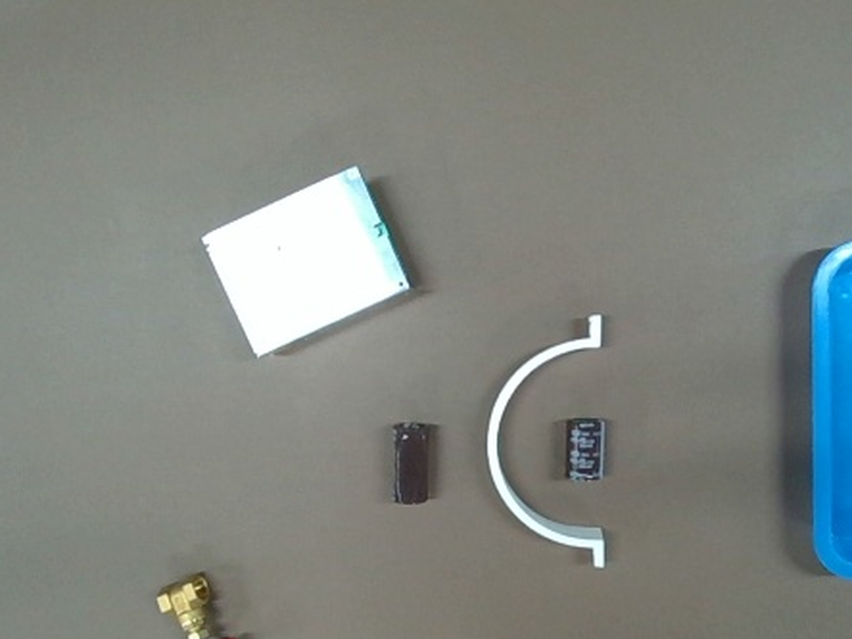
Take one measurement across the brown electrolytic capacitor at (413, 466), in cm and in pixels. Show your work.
Physical span ~ 6.4 cm
Opposite edges: (413, 423), (413, 503)
Apparent span = 503 - 423 = 80 px
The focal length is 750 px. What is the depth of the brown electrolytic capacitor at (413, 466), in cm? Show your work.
Depth = focal length * physical span / apparent span = 750 * 6.4 / 80 = 60.0 cm
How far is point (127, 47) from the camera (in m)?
0.58
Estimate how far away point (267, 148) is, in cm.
58.6
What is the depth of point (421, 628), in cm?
63.1
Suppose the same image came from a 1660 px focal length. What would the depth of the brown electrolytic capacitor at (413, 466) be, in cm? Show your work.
Depth = focal length * physical span / apparent span = 1660 * 6.4 / 80 = 132.8 cm
